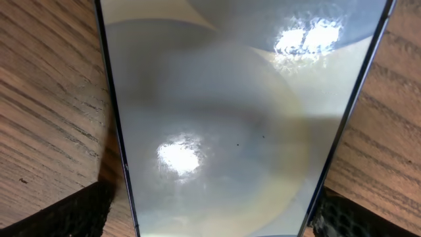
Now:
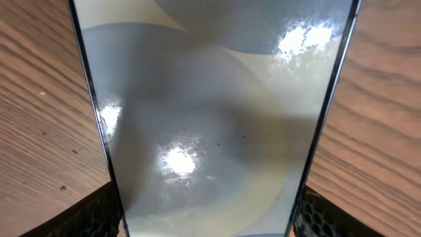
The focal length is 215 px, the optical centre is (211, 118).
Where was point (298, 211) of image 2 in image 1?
on the gripper
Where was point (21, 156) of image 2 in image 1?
out of view
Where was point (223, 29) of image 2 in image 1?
out of view
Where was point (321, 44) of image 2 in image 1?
moved
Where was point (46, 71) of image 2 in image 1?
out of view
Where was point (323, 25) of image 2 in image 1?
moved
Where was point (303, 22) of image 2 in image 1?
moved
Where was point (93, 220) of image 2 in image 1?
on the gripper
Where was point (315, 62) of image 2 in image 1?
moved
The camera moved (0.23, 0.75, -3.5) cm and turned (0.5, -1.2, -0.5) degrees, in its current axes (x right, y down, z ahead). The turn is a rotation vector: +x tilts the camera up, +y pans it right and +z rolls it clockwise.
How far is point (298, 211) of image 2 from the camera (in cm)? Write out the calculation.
In image 1: it moves with the camera, so can't triangulate
Depth ≈ 8.9 cm
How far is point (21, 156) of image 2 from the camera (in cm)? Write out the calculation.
In image 1: out of view, so can't triangulate
Depth ≈ 13.6 cm
